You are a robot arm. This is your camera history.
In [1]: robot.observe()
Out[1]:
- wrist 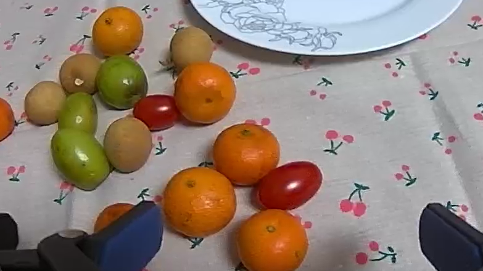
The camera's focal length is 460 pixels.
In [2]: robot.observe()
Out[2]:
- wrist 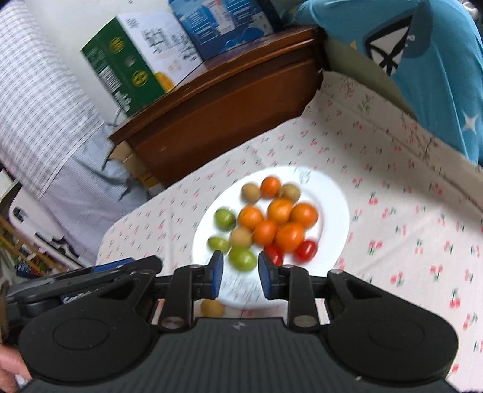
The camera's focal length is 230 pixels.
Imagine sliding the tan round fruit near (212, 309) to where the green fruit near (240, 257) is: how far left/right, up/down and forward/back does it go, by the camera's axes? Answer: 30 mm to the right, then 54 mm up, then 21 mm forward
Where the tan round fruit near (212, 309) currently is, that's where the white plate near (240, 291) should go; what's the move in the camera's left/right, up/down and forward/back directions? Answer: 30 mm to the left, then 19 mm down, then 7 mm back
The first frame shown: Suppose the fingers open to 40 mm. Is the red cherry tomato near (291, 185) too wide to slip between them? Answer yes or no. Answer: no
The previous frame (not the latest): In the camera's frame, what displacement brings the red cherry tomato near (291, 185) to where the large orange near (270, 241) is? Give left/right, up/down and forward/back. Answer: 8 mm to the left, then 19 mm down, then 24 mm back
